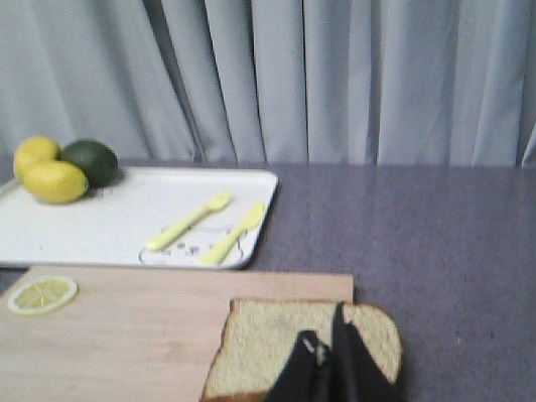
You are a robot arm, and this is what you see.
Which side of the wooden cutting board at pixel x=104, y=373 is the bread at pixel x=260, y=331 on in the image, left or right?
=> right
In the image, which vertical direction moves the gripper toward the wooden cutting board at pixel x=104, y=373?
=> down
